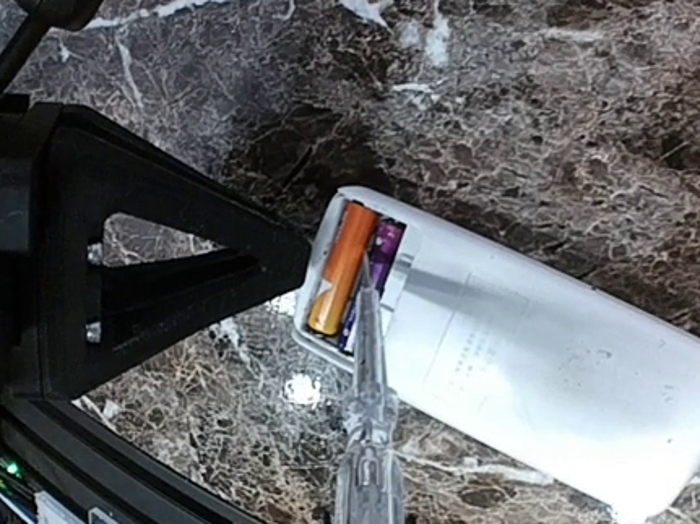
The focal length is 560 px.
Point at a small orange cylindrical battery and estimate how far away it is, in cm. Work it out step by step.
Location: (359, 221)
Opposite edges: (320, 331), (364, 206)
Size in pixels = √((364 - 320)² + (331 - 206)²) = 133 px
Actual size ≈ 4.2 cm
Depth = focal length × actual size / size in pixels = 560 × 4.2 / 133 = 17.7 cm
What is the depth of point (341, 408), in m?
0.192
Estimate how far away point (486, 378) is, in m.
0.150
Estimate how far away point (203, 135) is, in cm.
19.7
